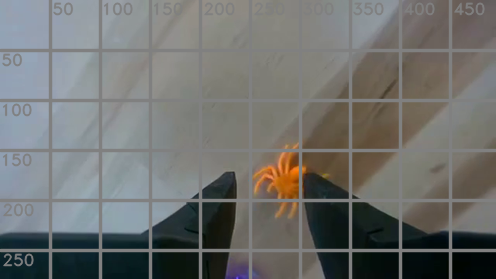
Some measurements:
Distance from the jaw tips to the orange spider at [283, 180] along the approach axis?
About 0.3 inches, forward only.
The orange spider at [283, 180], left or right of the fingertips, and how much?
Roughly 0.2 inches to the right for the orange spider at [283, 180].
